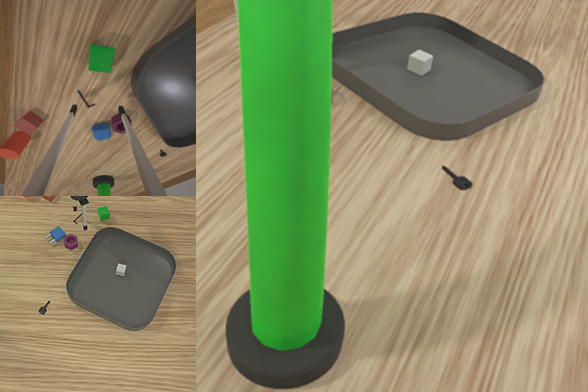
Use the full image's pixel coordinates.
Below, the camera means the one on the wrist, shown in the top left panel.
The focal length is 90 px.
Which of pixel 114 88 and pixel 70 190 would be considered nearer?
pixel 114 88

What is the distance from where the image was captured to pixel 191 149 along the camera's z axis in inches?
10.81

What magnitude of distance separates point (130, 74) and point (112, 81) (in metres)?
0.032

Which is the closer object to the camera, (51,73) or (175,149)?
(51,73)

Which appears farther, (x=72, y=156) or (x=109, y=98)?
(x=72, y=156)

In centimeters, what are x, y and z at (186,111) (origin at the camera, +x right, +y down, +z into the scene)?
(19.2, 2.8, 18.8)

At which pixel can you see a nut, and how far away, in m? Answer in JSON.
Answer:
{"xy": [120, 126], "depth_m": 0.198}

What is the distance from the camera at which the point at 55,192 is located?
44.2 cm

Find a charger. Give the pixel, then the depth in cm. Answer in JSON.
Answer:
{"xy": [101, 131], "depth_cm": 18.6}

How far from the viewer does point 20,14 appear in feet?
0.347

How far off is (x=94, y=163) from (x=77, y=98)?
265 mm

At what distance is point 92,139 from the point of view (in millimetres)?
234

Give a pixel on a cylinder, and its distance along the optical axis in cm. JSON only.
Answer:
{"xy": [14, 145], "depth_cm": 18.4}

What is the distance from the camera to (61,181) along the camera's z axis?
1.228ft

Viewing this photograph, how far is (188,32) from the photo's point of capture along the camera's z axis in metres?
0.118

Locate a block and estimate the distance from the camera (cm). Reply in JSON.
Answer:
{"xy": [100, 58], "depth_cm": 10.6}

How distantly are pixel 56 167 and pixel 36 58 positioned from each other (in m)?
0.353

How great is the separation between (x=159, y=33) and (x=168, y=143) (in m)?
0.245

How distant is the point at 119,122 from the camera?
17.4cm

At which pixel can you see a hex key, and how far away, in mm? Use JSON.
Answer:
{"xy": [84, 100], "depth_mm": 167}

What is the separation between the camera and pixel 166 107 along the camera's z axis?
0.182 meters

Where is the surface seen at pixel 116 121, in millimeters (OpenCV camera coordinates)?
(38, 47, 176)
